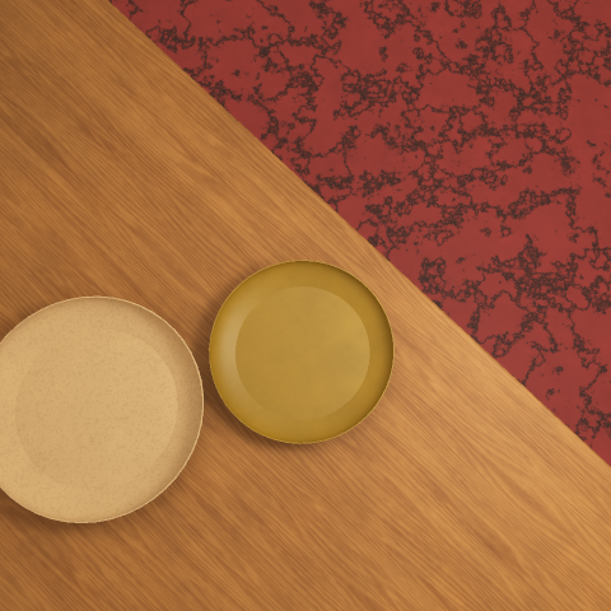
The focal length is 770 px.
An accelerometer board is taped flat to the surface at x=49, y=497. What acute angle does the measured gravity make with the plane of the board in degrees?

62 degrees.

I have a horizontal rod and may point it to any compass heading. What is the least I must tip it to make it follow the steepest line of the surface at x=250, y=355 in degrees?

0 degrees.

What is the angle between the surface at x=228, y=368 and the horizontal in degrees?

25 degrees.

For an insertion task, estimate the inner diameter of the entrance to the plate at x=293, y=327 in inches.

7.8in.

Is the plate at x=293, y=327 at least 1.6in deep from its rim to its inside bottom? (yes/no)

No.

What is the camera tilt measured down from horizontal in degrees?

80 degrees.

